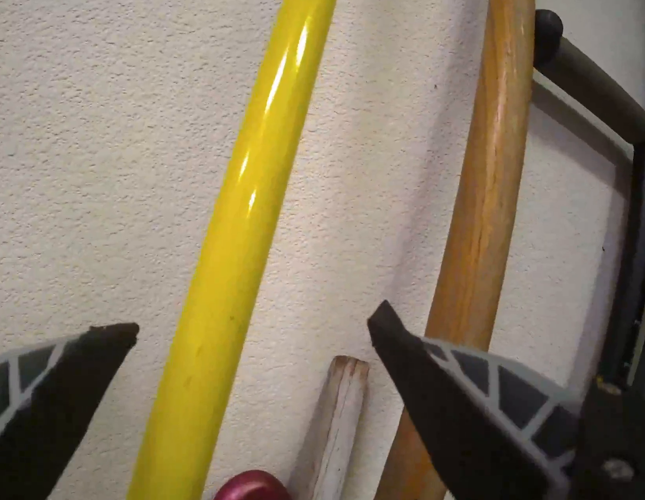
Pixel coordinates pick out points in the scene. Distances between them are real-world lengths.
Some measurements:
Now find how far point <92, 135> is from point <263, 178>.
17.1cm.

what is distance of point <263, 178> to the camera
10.7cm.

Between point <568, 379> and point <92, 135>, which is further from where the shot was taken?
Point <568, 379>.

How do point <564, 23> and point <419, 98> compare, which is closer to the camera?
Point <419, 98>.

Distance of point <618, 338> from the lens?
31.3cm.

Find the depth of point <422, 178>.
29.3cm.

